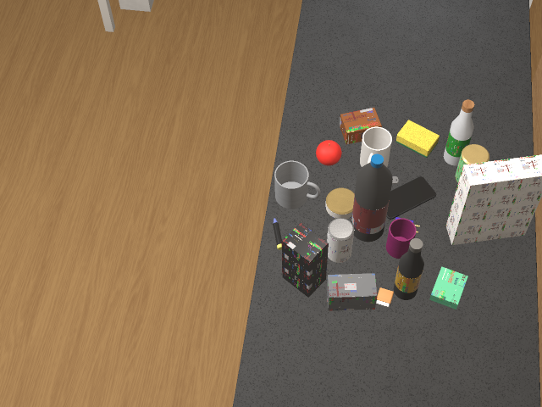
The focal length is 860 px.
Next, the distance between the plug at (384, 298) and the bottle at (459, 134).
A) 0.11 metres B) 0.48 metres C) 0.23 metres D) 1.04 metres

B) 0.48 metres

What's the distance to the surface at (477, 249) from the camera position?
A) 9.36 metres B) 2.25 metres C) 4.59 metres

B) 2.25 metres

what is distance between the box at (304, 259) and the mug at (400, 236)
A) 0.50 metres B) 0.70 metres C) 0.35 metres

C) 0.35 metres

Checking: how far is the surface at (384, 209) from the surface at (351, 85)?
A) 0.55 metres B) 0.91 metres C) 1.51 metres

A) 0.55 metres

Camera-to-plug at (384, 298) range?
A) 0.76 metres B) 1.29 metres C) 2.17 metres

C) 2.17 metres

